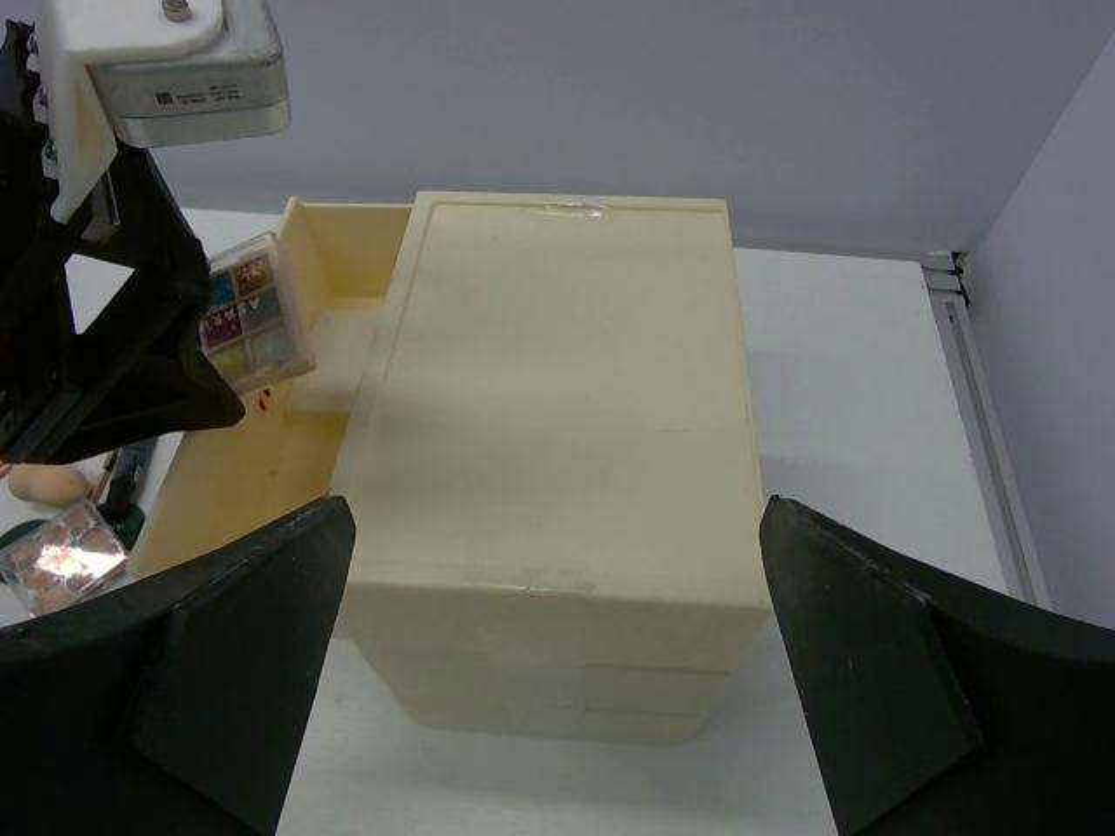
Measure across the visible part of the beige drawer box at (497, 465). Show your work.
Actual size ≈ 23.4 cm
Endpoints: (178, 456), (757, 473)
Size in the image = sqrt((757 - 178)^2 + (473 - 456)^2) = 579 px
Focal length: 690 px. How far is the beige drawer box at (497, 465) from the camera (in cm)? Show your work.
Depth = focal length * actual size / size in the image = 690 * 23.4 / 579 = 27.9 cm
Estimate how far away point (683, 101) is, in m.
0.61
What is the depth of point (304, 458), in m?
0.34
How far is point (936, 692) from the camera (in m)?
0.08
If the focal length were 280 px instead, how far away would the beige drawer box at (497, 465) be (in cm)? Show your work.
Depth = focal length * actual size / size in the image = 280 * 23.4 / 579 = 11.3 cm
